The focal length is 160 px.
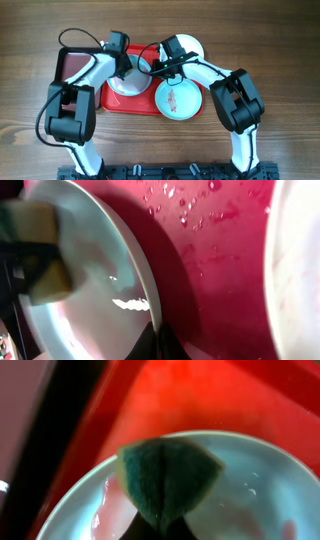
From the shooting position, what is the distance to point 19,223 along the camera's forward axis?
0.405 ft

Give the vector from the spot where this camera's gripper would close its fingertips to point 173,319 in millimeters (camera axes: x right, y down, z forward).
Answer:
(9, -5, 2)

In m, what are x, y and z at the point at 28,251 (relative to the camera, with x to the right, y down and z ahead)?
(-0.104, -0.015, 0.129)

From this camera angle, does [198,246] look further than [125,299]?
No

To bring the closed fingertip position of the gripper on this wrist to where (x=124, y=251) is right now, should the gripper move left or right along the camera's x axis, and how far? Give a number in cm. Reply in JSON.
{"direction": "left", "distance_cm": 2.1}

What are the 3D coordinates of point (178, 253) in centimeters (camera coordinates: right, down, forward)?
(1.0, -0.9, 8.6)

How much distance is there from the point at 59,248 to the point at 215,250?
135 millimetres

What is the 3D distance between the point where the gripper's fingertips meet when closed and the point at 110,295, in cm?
4.9

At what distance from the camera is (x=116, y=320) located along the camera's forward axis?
12.7cm

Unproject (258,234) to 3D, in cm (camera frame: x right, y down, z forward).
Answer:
(3.9, -1.4, 6.2)

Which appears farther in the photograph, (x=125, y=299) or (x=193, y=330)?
(x=125, y=299)

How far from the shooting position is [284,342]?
62 mm

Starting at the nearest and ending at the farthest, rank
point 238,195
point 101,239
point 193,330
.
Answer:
1. point 238,195
2. point 193,330
3. point 101,239

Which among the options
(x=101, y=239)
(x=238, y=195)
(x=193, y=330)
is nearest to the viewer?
(x=238, y=195)

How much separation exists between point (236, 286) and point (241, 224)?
0.03 metres

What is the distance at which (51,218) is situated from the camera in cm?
13.4

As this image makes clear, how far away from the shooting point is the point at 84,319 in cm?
15.8

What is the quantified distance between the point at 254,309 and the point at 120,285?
0.08 metres

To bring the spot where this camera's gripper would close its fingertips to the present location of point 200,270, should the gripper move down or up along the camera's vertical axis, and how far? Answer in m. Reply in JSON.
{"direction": "up", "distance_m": 0.034}

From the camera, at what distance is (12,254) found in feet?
0.41

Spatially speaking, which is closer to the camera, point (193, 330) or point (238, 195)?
point (238, 195)

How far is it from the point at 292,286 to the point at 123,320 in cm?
10.3

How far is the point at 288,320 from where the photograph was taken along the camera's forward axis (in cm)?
6.0

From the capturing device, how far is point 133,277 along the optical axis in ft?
0.34

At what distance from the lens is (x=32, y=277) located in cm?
12.8

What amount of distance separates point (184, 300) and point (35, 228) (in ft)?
0.43

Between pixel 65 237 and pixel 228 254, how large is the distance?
0.13 m
